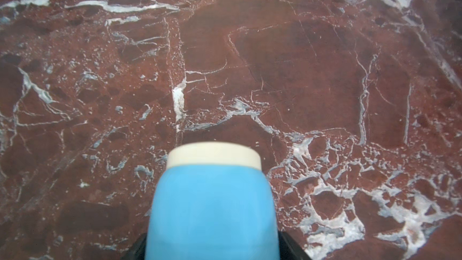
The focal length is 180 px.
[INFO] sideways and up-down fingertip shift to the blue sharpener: Left: 0.0 inches, up: 1.3 inches
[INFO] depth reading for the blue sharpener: 2.5 inches
